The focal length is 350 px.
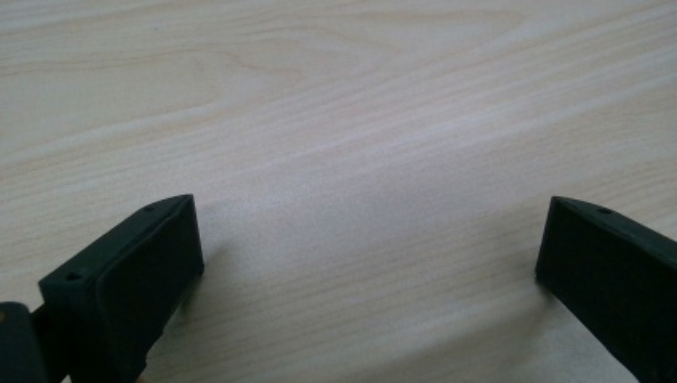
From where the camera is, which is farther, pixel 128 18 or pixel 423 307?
pixel 128 18

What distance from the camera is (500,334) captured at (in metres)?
0.09

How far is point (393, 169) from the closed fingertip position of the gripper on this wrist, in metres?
0.02

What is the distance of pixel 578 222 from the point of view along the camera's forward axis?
0.07m

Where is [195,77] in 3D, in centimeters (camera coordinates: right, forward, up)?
(-5.4, 13.1, 4.3)

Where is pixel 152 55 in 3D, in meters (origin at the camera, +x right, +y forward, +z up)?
(-0.074, 0.136, 0.054)

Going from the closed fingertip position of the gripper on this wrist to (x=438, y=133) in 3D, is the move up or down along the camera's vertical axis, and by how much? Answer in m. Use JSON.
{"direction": "up", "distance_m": 0.028}

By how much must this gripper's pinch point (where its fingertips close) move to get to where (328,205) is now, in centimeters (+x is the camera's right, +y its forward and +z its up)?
(-1.3, -0.5, 0.3)

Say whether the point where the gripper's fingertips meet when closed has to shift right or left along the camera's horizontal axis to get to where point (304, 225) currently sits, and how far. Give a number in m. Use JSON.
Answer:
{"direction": "left", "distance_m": 0.020}

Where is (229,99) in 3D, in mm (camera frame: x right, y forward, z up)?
(-40, 127, 34)

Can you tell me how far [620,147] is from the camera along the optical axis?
11.6cm

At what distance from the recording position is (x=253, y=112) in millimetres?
124

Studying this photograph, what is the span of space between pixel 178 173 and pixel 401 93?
0.08 m

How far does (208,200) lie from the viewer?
0.361 feet

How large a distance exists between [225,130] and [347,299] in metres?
0.07

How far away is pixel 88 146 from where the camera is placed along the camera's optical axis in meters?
0.12

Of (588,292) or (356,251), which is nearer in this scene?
(588,292)

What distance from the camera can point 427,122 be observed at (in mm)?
122

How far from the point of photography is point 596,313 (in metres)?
0.07

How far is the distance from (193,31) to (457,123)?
11.1 cm

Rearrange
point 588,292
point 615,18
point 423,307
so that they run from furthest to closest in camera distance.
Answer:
point 615,18 > point 423,307 > point 588,292

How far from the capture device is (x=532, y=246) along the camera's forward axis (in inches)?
4.04

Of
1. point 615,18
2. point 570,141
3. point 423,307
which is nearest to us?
point 423,307

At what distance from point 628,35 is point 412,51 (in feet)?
0.29

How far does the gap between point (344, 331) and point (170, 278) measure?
0.05 meters

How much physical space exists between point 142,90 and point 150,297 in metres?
0.09

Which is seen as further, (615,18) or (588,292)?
(615,18)
